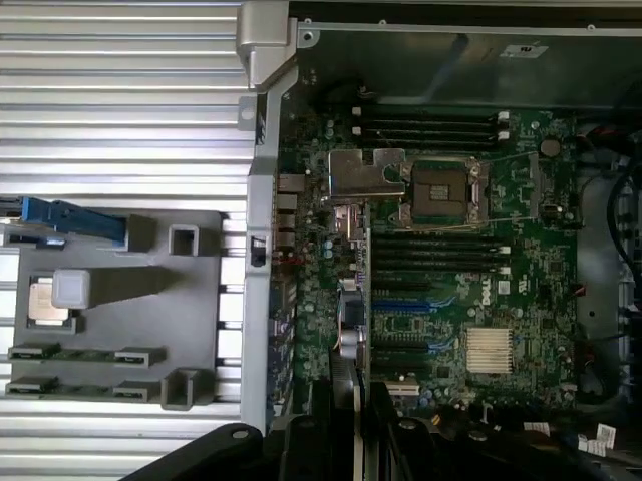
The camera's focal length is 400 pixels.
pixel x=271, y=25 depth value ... 263 mm
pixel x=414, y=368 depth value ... 397 mm
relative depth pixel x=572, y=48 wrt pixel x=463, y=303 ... -115 mm
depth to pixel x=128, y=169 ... 431 mm
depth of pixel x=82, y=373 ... 412 mm
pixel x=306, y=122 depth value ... 413 mm
